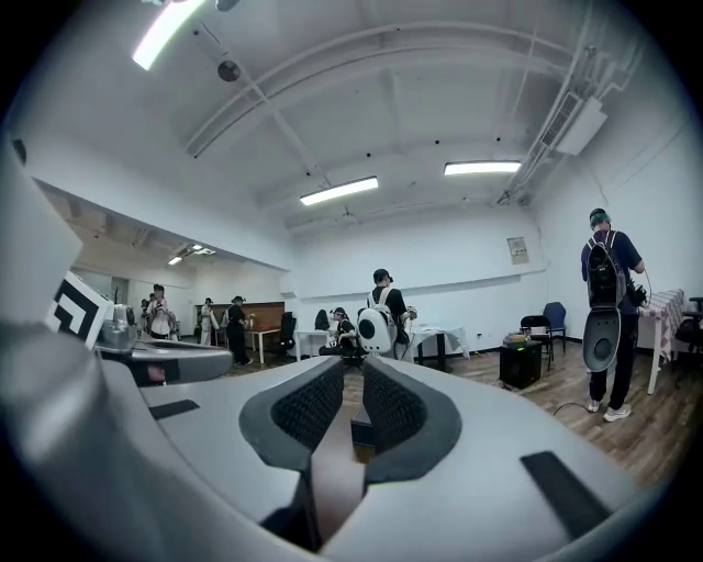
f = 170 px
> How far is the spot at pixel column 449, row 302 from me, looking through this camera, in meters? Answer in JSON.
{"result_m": 3.25}
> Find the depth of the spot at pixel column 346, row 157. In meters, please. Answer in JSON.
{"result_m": 2.50}
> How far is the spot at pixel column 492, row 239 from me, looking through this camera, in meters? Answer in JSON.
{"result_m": 3.03}
